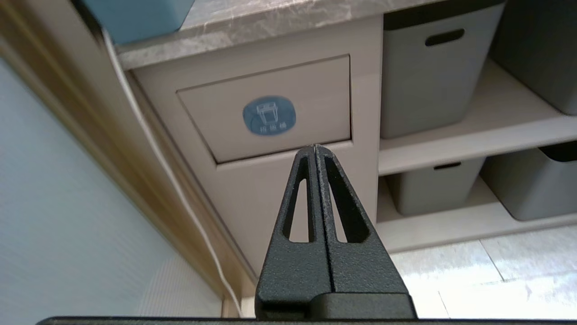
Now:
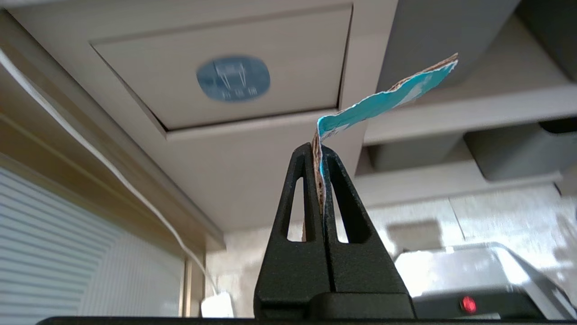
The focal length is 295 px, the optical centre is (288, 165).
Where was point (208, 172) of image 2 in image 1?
[247, 203]
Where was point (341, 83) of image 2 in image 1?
[350, 116]
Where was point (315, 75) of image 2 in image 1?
[330, 110]
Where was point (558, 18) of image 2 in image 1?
[535, 67]
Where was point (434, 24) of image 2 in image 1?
[422, 72]
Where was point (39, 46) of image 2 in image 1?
[145, 95]
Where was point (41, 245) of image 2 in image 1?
[123, 240]
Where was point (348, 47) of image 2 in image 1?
[351, 86]
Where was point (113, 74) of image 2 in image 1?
[187, 113]
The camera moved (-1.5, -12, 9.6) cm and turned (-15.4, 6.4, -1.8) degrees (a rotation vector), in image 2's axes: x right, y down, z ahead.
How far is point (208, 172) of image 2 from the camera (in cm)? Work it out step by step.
Same point in image 1: (247, 203)
Lens distortion: small
With the camera's turn undone = (247, 203) rotated by (15.4, -6.4, 1.8) degrees = (212, 121)
Parallax in y = 121 - 172 = -51 px
Pixels from centre = 121 - 165 = -44 px
Depth = (focal length * move down - pixels from centre * move ahead) / parallax = (295 * (-12) - (-44) * 9.6) / (-51) = (-3540 - (-422.4)) / (-51) = -3117.6 / (-51) = 61.1 cm
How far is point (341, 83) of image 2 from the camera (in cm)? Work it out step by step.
Same point in image 1: (350, 116)
Lens distortion: small
With the camera's turn undone = (350, 116) rotated by (15.4, -6.4, 1.8) degrees = (323, 32)
Parallax in y = 32 - 83 = -51 px
Pixels from centre = 32 - 165 = -133 px
Depth = (focal length * move down - pixels from centre * move ahead) / parallax = (295 * (-12) - (-133) * 9.6) / (-51) = (-3540 - (-1276.8)) / (-51) = -2263.2 / (-51) = 44.4 cm
